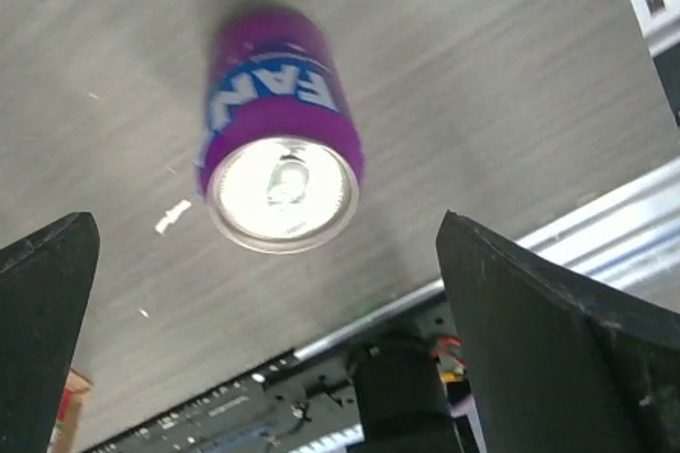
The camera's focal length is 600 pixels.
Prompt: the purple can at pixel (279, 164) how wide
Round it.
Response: It's about 2 inches across.

